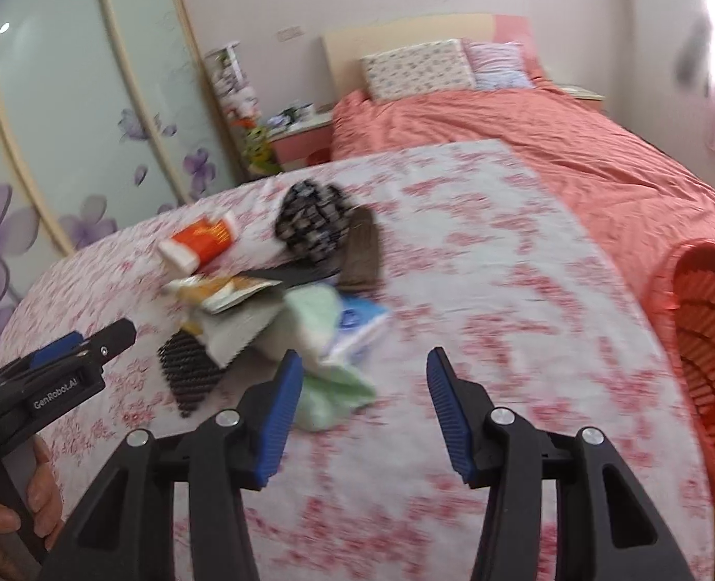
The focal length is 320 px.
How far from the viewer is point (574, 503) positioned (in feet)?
0.161

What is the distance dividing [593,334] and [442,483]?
0.128 metres

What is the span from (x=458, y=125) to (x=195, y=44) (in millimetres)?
1940

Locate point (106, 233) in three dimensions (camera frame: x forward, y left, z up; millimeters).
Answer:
(981, 1030, 226)

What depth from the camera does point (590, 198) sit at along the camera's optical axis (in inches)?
25.40

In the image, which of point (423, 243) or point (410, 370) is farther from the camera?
point (423, 243)

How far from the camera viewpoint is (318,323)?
0.169 m

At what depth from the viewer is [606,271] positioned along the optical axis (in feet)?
0.609

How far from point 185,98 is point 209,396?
2.102 m

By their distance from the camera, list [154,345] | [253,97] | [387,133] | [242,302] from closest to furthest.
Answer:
[242,302], [154,345], [387,133], [253,97]

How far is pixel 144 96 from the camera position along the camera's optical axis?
1129mm

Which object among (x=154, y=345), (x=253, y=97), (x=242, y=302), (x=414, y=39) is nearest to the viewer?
(x=242, y=302)

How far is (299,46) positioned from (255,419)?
2.339m

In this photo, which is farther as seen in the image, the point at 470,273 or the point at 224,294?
the point at 470,273

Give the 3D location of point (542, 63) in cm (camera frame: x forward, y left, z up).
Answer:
(164.7, -141.4, 173.7)

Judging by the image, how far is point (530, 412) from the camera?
139 mm

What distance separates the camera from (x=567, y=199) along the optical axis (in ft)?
2.173

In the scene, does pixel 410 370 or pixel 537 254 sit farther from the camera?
pixel 537 254

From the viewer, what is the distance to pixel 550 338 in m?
0.165

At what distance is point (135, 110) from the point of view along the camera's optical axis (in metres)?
1.116

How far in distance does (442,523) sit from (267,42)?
243.3 centimetres

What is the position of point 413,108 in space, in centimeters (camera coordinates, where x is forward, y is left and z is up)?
(145.7, -29.0, 95.6)

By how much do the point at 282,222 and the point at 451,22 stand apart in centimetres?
221.2
